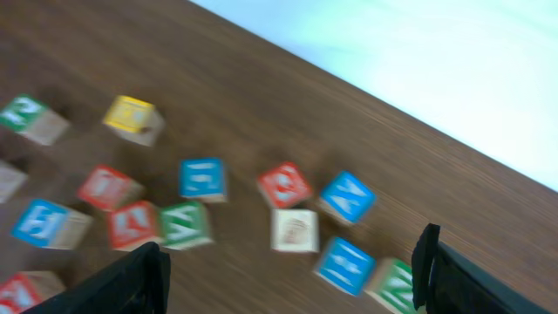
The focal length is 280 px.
The estimated distance from the surface at (x=367, y=91) to the surface at (x=343, y=78) is 1.1 inches.
The camera sees the surface at (x=247, y=147) at a depth of 10.6 inches.
The photo places the surface at (x=195, y=255) at a depth of 9.2 inches.
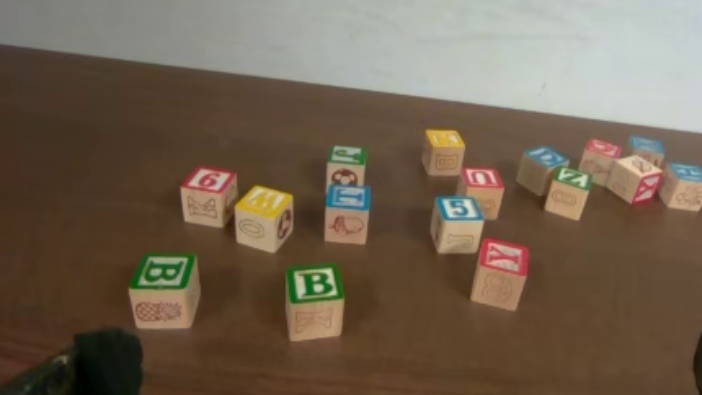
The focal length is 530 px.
The estimated distance from the surface at (x=307, y=237) to the surface at (x=457, y=296) is 4.5 inches.
The camera sees the surface at (x=359, y=170) at a depth of 16.5 inches.
The photo places the surface at (x=665, y=72) at a depth of 21.8 inches.
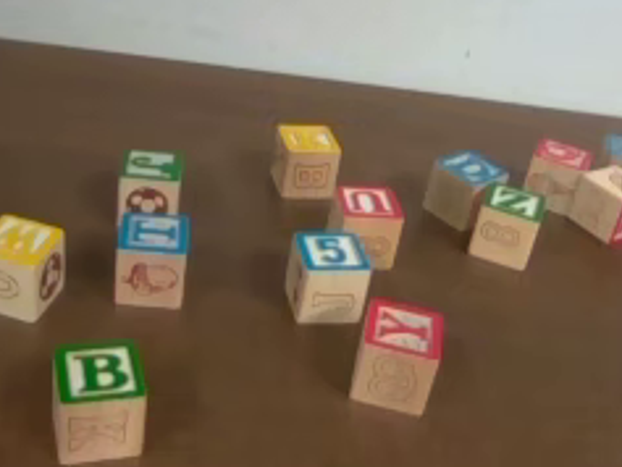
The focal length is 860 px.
The estimated distance from the surface at (x=305, y=64) to the surface at (x=447, y=30) is 4.0 inches.
The camera sees the surface at (x=447, y=30) at a depth of 23.7 inches.
The photo places the surface at (x=436, y=101) at a depth of 24.4 inches.
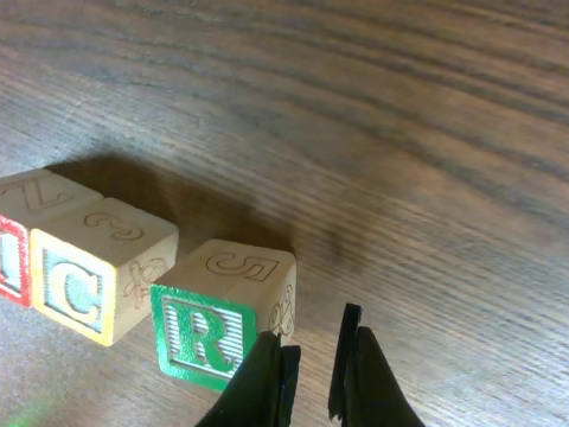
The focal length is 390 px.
The estimated distance from the surface at (x=292, y=88) to the surface at (x=496, y=339) is 3.4 inches.
The camera sees the surface at (x=25, y=377) at a depth of 7.6 inches.
The photo places the surface at (x=292, y=88) at a depth of 3.9 inches.
